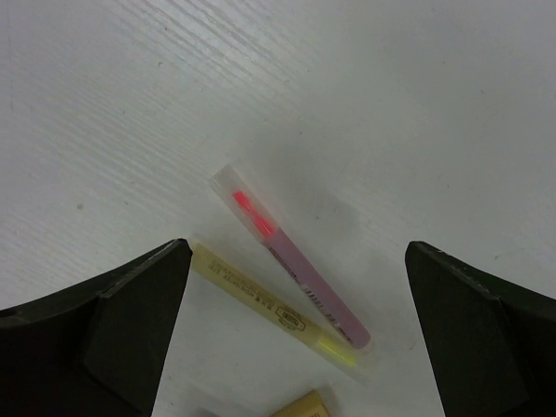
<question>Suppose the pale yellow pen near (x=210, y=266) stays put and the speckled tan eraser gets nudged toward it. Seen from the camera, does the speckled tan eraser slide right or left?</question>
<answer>Left</answer>
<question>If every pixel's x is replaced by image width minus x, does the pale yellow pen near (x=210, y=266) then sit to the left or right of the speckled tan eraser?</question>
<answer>Right</answer>
